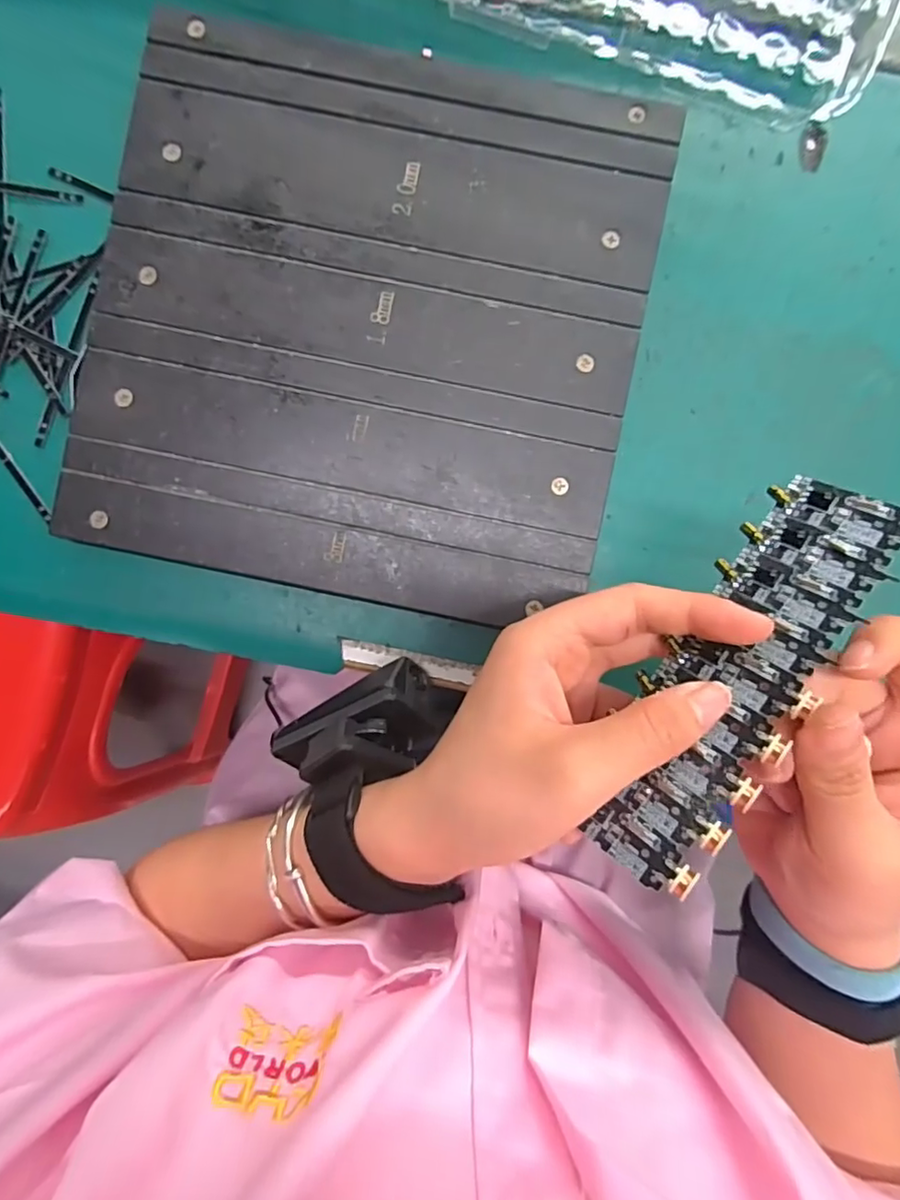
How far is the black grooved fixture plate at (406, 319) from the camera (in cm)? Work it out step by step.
Edge pixels: (418, 59), (314, 591)
Physical size ≈ 23.3 cm
Apparent size = √((418 - 314)² + (591 - 59)²) = 542 px
Focal length ≈ 560 px
Distance from the camera = focal length × physical size / apparent size = 560 × 23.3 / 542 = 24.1 cm
